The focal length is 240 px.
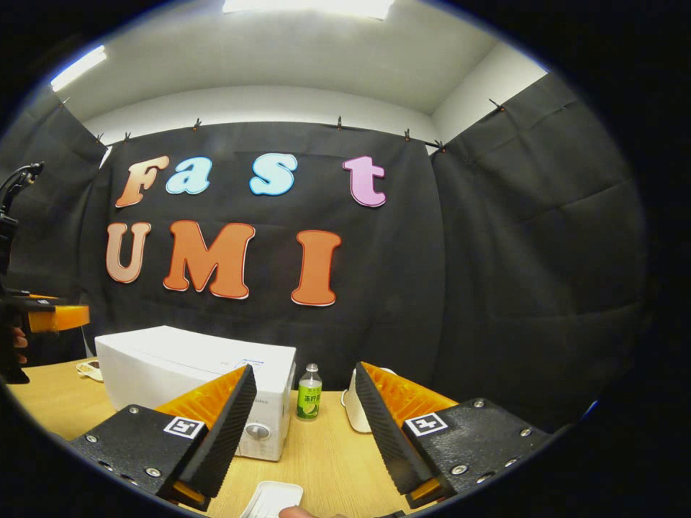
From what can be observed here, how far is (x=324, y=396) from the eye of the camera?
25.52 inches

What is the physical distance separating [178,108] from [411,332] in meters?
2.518

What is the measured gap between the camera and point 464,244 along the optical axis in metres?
0.860

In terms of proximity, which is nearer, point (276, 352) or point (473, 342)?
point (276, 352)

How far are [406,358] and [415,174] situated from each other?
36.87 inches

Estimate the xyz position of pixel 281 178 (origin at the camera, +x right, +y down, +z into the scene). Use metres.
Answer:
(-0.252, -0.377, 0.856)

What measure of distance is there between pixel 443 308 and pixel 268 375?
750mm

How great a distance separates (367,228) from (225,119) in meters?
1.495

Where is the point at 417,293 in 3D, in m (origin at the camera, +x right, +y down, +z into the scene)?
(0.286, 0.148, 0.861)

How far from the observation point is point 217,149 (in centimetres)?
79.9

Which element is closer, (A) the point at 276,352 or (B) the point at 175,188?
(A) the point at 276,352

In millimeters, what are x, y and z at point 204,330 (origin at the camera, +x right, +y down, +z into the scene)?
(-505, 301, 676)

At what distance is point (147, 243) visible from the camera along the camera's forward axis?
0.645 metres

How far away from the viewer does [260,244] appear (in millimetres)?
785

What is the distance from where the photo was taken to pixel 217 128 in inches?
32.10

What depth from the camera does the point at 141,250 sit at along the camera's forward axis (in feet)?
2.035

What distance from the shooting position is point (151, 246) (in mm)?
651

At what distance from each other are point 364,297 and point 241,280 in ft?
1.484

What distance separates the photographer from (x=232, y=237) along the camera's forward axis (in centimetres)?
76.4

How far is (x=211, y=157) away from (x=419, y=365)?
4.365 ft
